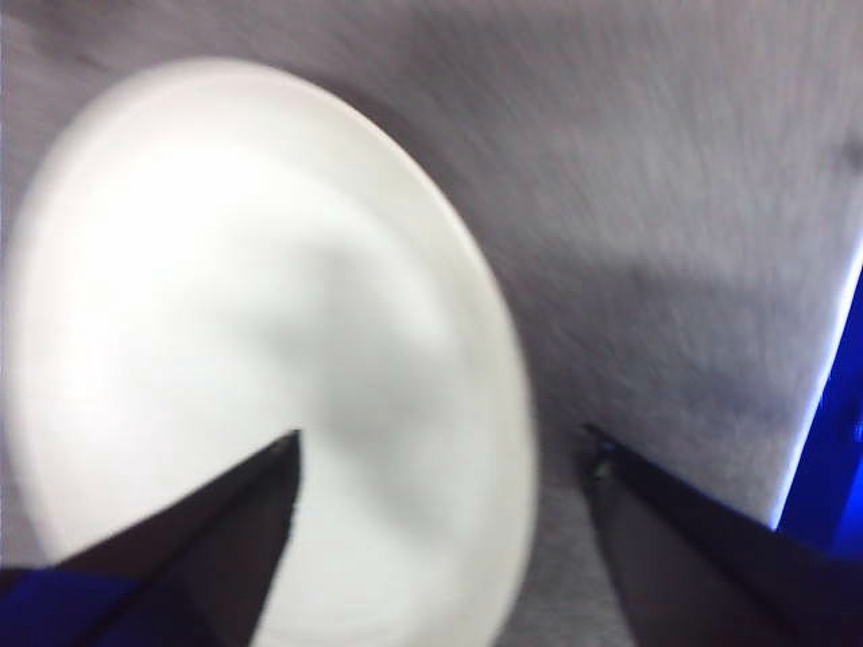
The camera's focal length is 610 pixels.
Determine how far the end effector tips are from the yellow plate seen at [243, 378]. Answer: around 10.1 centimetres
